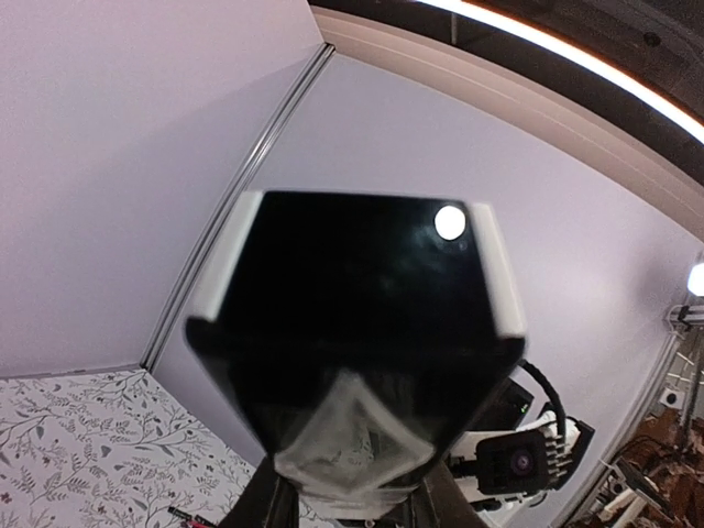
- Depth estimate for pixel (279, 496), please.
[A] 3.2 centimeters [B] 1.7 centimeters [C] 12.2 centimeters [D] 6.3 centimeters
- [D]
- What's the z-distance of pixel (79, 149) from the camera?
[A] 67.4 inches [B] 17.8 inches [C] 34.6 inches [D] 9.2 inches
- [B]
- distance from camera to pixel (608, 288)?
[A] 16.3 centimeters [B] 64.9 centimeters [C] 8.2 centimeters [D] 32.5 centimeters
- [B]
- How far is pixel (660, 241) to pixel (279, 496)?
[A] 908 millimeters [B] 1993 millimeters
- [A]
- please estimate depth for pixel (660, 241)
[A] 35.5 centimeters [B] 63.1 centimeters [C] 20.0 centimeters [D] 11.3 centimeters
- [B]
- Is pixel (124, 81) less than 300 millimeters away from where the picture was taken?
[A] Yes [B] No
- [B]
